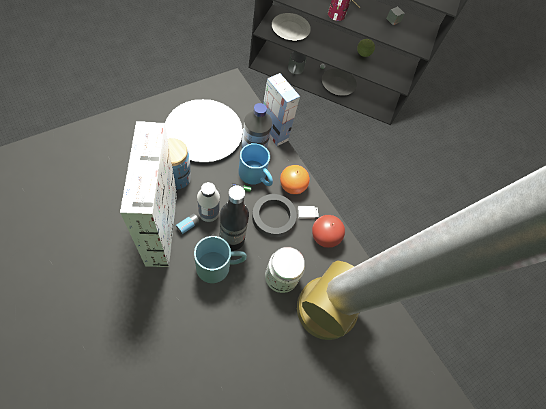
Operator: Straight-line distance, the plug located at (x=308, y=212) to the point at (x=313, y=316), in cm?
Robot: approximately 27.8 cm
Operator: Could you estimate how far the box located at (x=150, y=194) is from the camera, in cm?
Robot: approximately 68.5 cm
Operator: Ranking the point at (x=497, y=52) and the point at (x=121, y=279) by distance from the camera, which comes out farther?
Robot: the point at (x=497, y=52)
Operator: Note to self: check how much farther the point at (x=87, y=49) is from the camera than the mug located at (x=214, y=258). [cm]
Robot: approximately 105.4 cm
Operator: Camera-to-plug located at (x=308, y=212) range, in cm?
Robot: approximately 101.2 cm
Operator: Depth of the battery located at (x=188, y=223) from the viewer, in cm?
Robot: approximately 94.3 cm
Operator: I'm trying to figure out if the point at (x=447, y=2) or the point at (x=136, y=345) is closer to the camera. Which?
Robot: the point at (x=136, y=345)
Operator: Tell me the distance from the viewpoint to the point at (x=121, y=144). [cm]
Robot: approximately 104.6 cm
